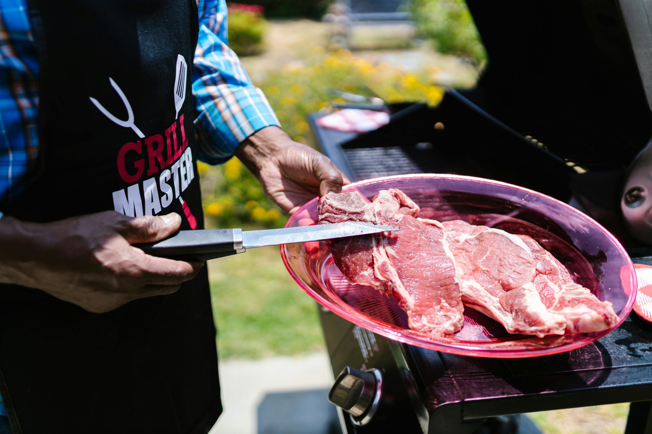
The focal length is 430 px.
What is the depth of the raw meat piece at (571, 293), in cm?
110.3
